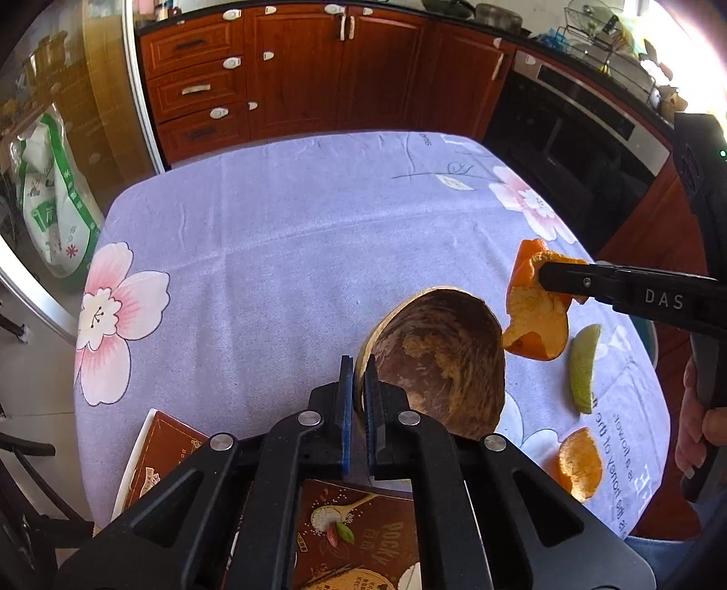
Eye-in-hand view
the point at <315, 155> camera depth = 314 mm.
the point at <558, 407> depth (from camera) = 168 mm.
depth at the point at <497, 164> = 376 mm.
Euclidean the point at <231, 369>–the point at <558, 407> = 250 mm.
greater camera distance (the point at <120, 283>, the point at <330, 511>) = The point at <120, 283>.
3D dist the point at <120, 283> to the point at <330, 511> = 247 mm.
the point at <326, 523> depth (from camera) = 103 mm.
